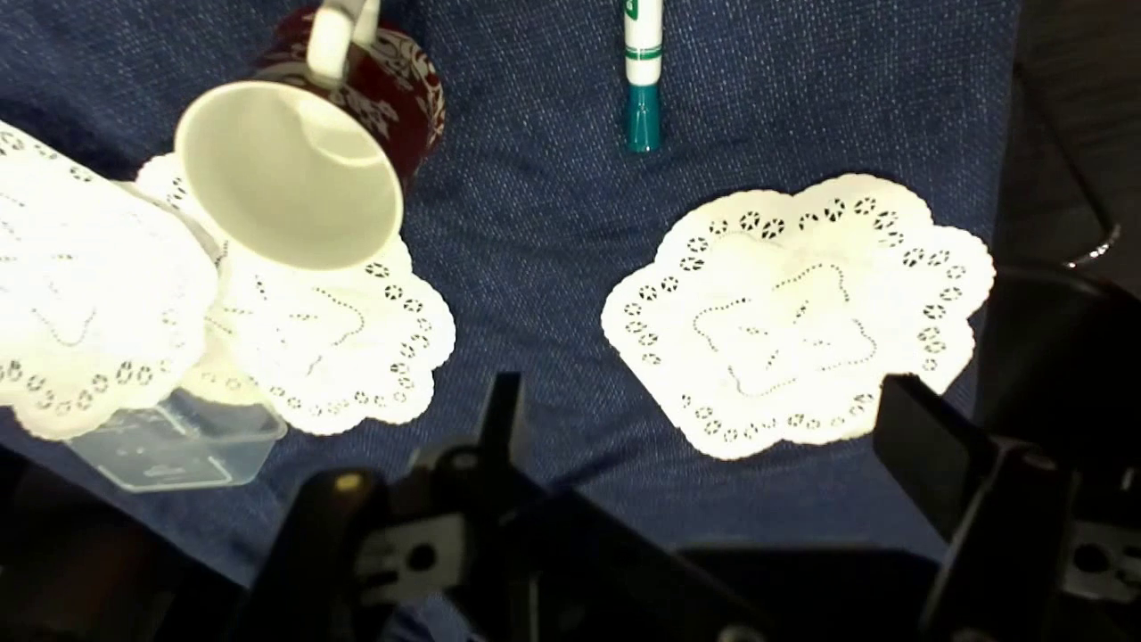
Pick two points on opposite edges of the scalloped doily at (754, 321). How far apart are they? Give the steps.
Real size ≈ 24.3 cm
Endpoints: (615, 346), (992, 281)
Size in the image = sqrt((992 - 615)^2 + (346 - 281)^2) = 383 px
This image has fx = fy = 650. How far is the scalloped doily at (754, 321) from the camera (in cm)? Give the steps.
Depth = focal length * real size / size in the image = 650 * 24.3 / 383 = 41.2 cm
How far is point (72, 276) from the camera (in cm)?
43.2
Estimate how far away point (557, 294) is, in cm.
43.2
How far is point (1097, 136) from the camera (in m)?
1.160
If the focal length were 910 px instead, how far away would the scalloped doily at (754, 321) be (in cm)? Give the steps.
Depth = focal length * real size / size in the image = 910 * 24.3 / 383 = 57.7 cm
